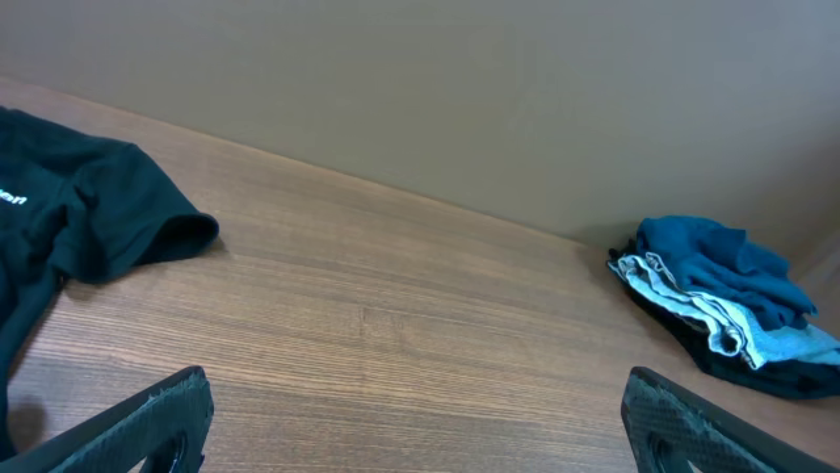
Looking at this frame, how far are the fingertips from the fabric at x=97, y=216? Round it.
Answer: ~37 centimeters.
